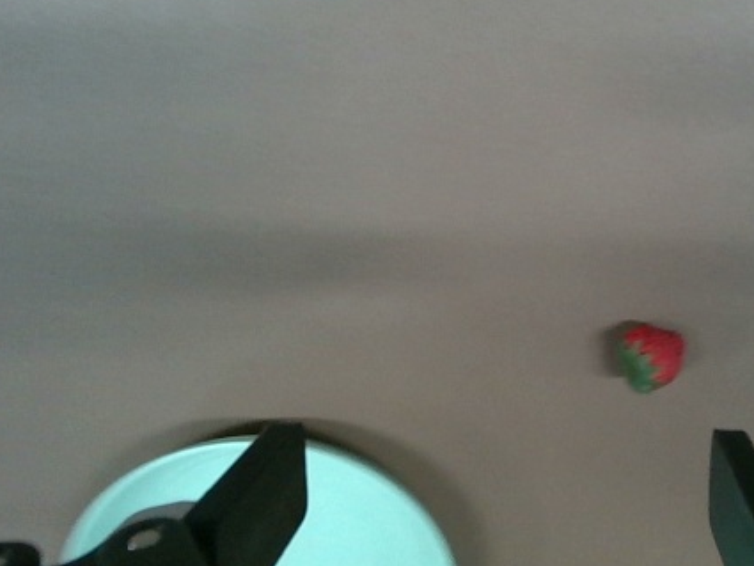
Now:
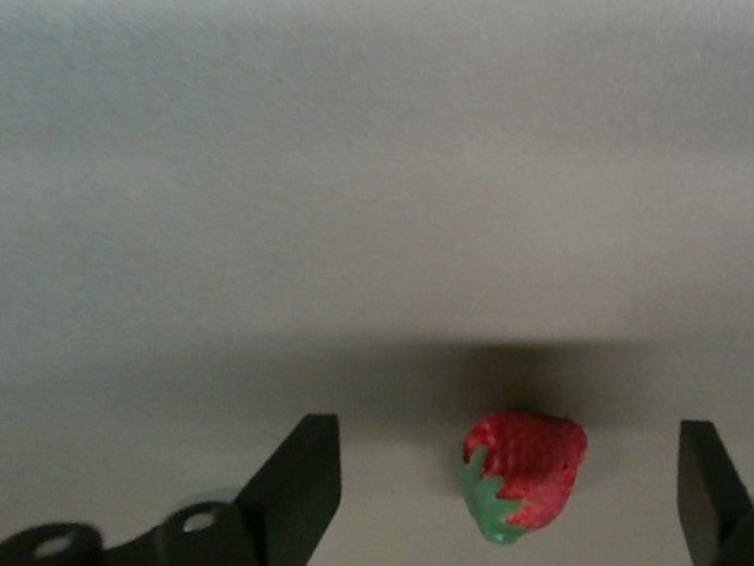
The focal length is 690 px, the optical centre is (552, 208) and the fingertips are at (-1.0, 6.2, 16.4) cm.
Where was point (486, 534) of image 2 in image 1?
[635, 386]
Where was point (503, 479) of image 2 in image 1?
[660, 356]
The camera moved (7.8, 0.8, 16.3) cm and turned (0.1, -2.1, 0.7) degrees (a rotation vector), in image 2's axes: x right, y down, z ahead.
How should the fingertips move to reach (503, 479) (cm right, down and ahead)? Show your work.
Match in image 1: (660, 356)
Lens distortion: small
Without the rotation = (660, 356) rotated by (-0.1, 2.1, -0.7) degrees = (688, 357)
Parallax in x = 688 − 503 = 185 px
Pixels from centre = 688 − 552 = 136 px
Depth = (focal length × move right − pixels from centre × move ahead) ÷ parallax = (690 × 7.8 − 136 × 16.3) ÷ 185 = (5382 − 2216.8) ÷ 185 = 3165.2 ÷ 185 = 17.1 cm
Right of the camera = (x − centre x) × depth ÷ focal length = (503 − 552) × 17.1 ÷ 690 = -1.2 cm
Down from the camera = (y − centre y) × depth ÷ focal length = (479 − 208) × 17.1 ÷ 690 = 6.7 cm
Offset = (right, down, depth) − fingertips = (-1.2, 6.7, 17.1) − (-1.0, 6.2, 16.4) = (-0.2, 0.5, 0.7) cm
Between the fingers? maybe
